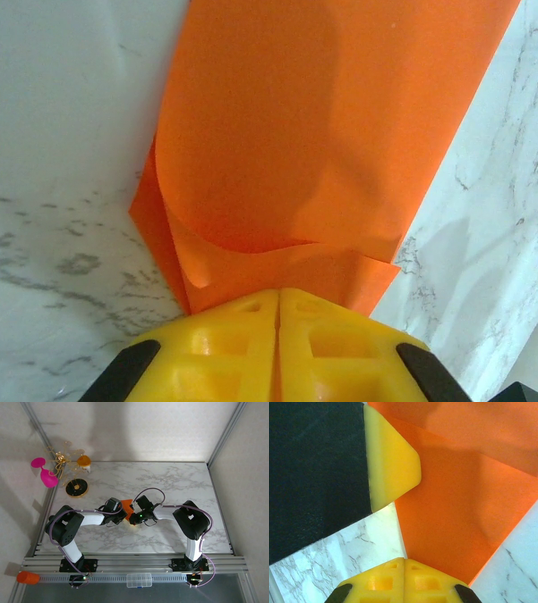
Checking: how far is the spot at (50, 220) from my camera right now in centimeters? 5.1
How far back from the lens is the paper at pixel (328, 119) in centimeters? 7.8
Which sits closer to the camera, the spot at (424, 247) or the spot at (404, 339), in this frame? spot at (404, 339)
How far is the spot at (533, 300) from me, looking through this camera in centimeters? 39.9
What's the distance from my viewpoint to the spot at (261, 301) in centimeters? 8.0
Please determine how far apart the paper at pixel (328, 119) and the spot at (10, 323) are. (Unit: centimeters) 6.9
Depth estimate for the spot at (10, 323), please. (Unit: centimeters) 5.3
Distance from the spot at (404, 339) to the spot at (192, 345) in centimeters? 3.9
